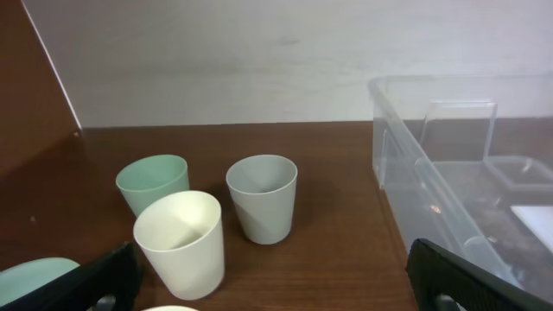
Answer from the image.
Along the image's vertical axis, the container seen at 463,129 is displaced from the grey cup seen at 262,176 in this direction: up.
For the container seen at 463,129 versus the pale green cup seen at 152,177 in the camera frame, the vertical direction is up.
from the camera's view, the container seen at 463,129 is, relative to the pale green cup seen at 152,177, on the right.
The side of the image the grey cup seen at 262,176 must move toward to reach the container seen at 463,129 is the right.
